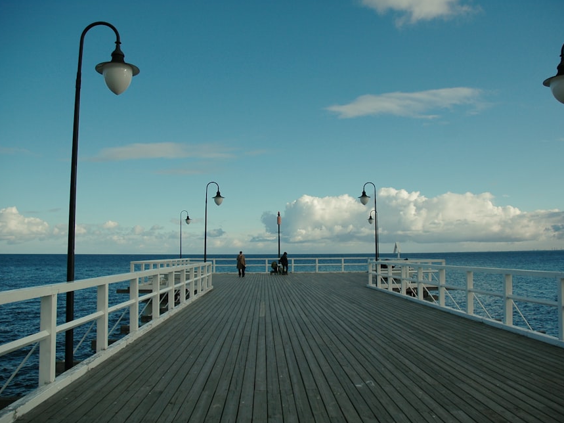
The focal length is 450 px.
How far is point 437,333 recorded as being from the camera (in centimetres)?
781

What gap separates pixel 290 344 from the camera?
7.15m

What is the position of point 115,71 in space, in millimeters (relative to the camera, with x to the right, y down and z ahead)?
(-2500, -2100, 6848)

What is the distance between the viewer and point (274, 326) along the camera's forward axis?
350 inches

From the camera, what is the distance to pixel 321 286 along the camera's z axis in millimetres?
18408

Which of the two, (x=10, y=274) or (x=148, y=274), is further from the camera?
(x=10, y=274)

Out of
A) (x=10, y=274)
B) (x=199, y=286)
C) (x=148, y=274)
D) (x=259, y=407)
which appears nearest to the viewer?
(x=259, y=407)

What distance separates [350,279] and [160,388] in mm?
18031

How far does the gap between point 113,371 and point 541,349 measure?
234 inches

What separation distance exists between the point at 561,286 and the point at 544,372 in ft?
5.83

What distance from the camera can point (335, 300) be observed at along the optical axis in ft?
44.0

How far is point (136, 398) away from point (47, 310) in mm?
1253

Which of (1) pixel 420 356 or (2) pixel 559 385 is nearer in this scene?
(2) pixel 559 385

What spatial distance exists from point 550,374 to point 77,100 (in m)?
7.67

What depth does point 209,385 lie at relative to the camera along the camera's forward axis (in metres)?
4.97

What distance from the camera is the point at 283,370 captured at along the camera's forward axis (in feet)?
18.3

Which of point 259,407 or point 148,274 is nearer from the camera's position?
point 259,407

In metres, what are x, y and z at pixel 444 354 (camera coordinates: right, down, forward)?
(2.31, 2.04, 6.26)

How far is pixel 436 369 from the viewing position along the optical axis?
216 inches

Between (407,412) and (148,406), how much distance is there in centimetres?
245

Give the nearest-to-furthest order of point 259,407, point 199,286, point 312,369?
1. point 259,407
2. point 312,369
3. point 199,286

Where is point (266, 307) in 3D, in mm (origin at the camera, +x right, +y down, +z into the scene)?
(-399, 2588, 11996)

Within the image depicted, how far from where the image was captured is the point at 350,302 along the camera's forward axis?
12.9 meters
